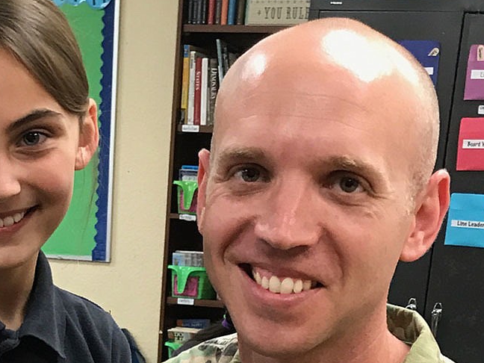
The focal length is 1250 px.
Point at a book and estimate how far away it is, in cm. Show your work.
Pixel: (184, 82)
Edges: (182, 122), (186, 42)
Span in the image = sqrt((186 - 182)^2 + (122 - 42)^2) = 80 px
Physical span: about 23.4 cm
Distance = focal length * physical span / span in the image = 1250 * 23.4 / 80 = 365.6 cm
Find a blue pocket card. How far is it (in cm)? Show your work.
Pixel: (471, 220)
Edges: (462, 245), (481, 195)
Span in the image = sqrt((481 - 462)^2 + (245 - 195)^2) = 53 px
Physical span: about 13.7 cm
Distance = focal length * physical span / span in the image = 1250 * 13.7 / 53 = 323.1 cm
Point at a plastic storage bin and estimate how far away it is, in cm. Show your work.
Pixel: (191, 282)
Edges: (168, 267), (215, 293)
Span in the image = sqrt((215 - 168)^2 + (293 - 267)^2) = 54 px
Physical span: about 15.9 cm
Distance = focal length * physical span / span in the image = 1250 * 15.9 / 54 = 368.1 cm
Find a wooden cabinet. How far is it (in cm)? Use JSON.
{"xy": [199, 136], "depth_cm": 375.7}
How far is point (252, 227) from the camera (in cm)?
176.9
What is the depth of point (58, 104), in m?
1.859
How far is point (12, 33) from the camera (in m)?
1.827
